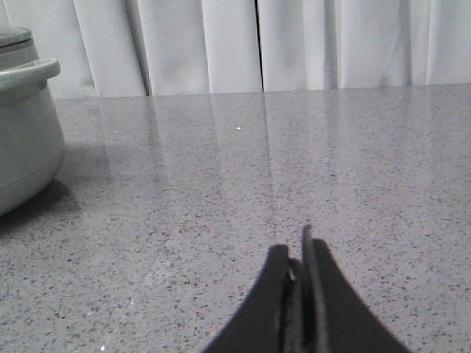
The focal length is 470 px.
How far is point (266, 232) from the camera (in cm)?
34.4
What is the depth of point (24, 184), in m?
0.37
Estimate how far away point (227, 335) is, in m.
0.07
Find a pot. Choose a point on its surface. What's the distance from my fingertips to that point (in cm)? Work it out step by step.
Where the fingertips would meet: at (302, 278), depth ≈ 11.7 cm
Pot: at (26, 137), depth ≈ 37.3 cm
Forward = object depth - fingertip depth = 37.3 - 11.7 = 25.6 cm
Right of the fingertips ≈ -21.2 cm
Down from the fingertips ≈ -4.2 cm
Distance = √(forward² + right² + down²) = √(25.6² + (-21.2)² + (-4.2)²) = 33.5 cm
